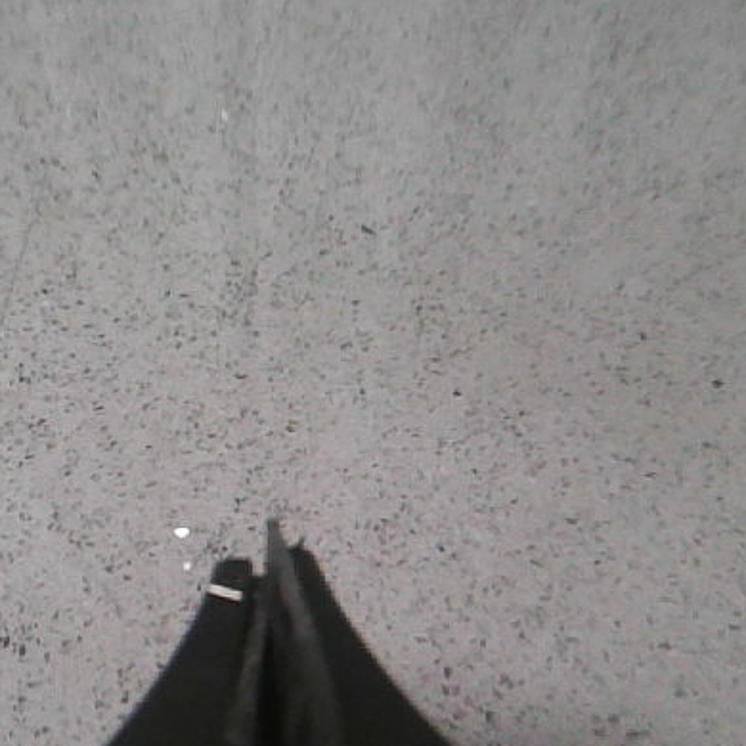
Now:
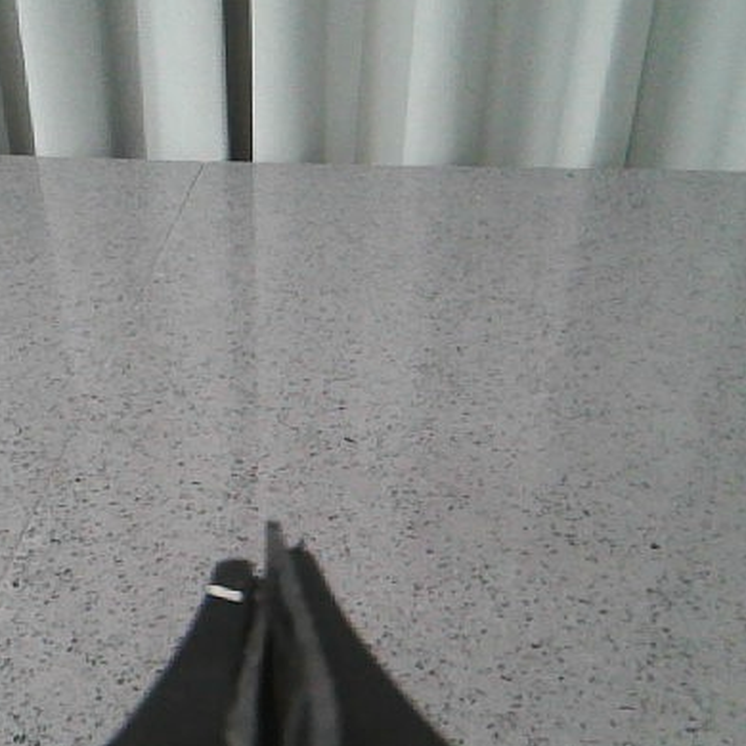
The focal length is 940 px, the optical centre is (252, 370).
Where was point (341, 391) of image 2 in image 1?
[358, 152]
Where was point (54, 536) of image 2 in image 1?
[22, 373]
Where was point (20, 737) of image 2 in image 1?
[3, 639]
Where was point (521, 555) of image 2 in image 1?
[562, 397]
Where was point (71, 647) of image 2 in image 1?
[52, 524]
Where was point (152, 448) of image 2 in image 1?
[130, 241]
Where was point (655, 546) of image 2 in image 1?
[717, 383]
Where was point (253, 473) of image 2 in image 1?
[252, 280]
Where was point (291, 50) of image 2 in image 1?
out of view
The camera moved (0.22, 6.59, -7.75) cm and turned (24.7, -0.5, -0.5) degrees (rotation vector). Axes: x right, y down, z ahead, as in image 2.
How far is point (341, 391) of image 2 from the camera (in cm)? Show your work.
Match in image 1: (358, 152)
Lens distortion: small
Without the rotation = (358, 152) rotated by (-24.7, 0.5, 0.5) degrees = (366, 565)
Disparity in y = 565 - 391 = 174 px
Pixels from centre = 565 - 370 = 195 px
Depth = (focal length * move down - pixels from centre * move ahead) / disparity = (940 * 6.59 - 195 * (-7.75)) / 174 = (6194.6 - (-1511.25)) / 174 = 7705.85 / 174 = 44.3 cm
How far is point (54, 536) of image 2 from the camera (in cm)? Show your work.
Match in image 1: (22, 373)
Lens distortion: small
Without the rotation = (22, 373) rotated by (-24.7, 0.5, 0.5) degrees = (6, 803)
Disparity in y = 803 - 536 = 267 px
Pixels from centre = 803 - 370 = 433 px
Depth = (focal length * move down - pixels from centre * move ahead) / disparity = (940 * 6.59 - 433 * (-7.75)) / 267 = (6194.6 - (-3355.75)) / 267 = 9550.35 / 267 = 35.8 cm
